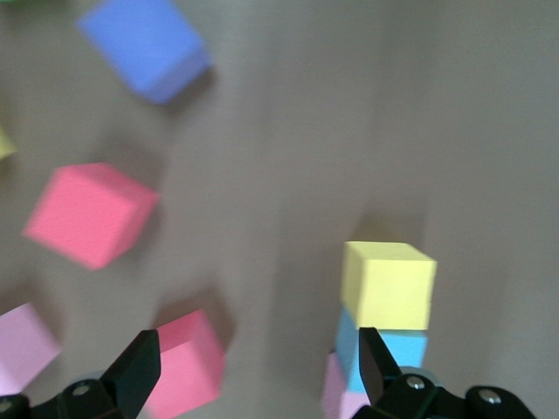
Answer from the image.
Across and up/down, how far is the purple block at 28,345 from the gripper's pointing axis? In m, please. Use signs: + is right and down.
-0.226, 0.084
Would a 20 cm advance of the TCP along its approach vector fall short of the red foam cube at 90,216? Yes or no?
no
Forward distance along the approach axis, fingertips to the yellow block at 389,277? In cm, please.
11.5
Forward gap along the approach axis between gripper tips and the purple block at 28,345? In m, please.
0.144
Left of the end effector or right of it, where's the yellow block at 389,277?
right
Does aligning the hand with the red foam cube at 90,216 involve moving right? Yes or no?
no
